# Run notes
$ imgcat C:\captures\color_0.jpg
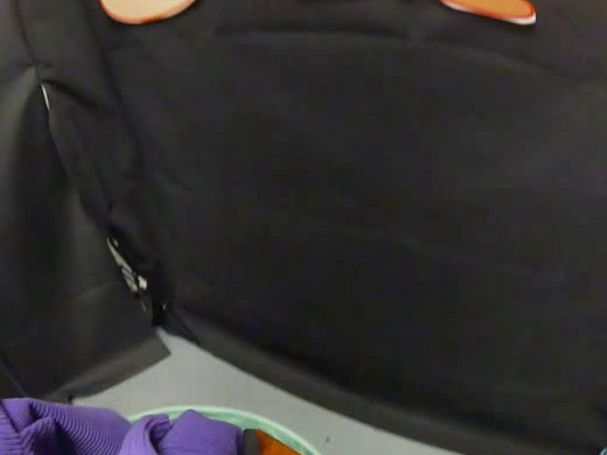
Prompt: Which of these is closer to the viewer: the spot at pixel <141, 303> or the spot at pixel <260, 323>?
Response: spot at pixel <260, 323>

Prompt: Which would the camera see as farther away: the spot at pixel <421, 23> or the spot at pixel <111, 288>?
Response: spot at pixel <111, 288>

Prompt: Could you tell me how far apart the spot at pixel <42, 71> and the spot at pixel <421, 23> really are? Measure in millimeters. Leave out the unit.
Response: 906

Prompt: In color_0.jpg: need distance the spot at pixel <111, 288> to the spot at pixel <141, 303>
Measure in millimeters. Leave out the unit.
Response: 156

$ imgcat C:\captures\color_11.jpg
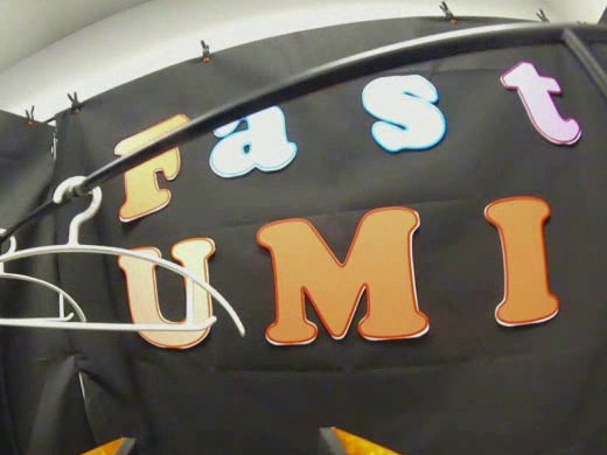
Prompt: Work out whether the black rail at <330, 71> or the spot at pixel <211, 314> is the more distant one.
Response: spot at pixel <211, 314>

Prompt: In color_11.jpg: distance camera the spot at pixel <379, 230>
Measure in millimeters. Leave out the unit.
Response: 848

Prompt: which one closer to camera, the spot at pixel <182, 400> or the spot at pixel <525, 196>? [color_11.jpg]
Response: spot at pixel <525, 196>

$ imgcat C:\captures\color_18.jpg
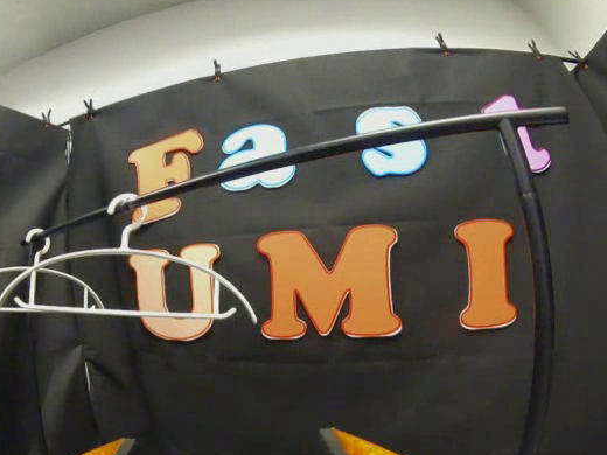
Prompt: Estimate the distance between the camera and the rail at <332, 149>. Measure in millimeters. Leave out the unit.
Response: 394

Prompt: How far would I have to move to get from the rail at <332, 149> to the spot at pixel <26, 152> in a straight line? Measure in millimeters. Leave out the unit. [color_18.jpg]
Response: 1336

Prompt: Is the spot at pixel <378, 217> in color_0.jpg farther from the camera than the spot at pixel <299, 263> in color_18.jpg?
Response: nope

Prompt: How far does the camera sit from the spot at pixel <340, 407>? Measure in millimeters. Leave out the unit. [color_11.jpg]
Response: 784

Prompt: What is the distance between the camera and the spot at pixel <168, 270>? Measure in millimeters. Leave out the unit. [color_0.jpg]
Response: 1006

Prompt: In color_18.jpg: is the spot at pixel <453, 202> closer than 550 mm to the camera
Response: nope

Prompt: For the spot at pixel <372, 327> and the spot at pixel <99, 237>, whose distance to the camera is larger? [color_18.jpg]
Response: spot at pixel <99, 237>

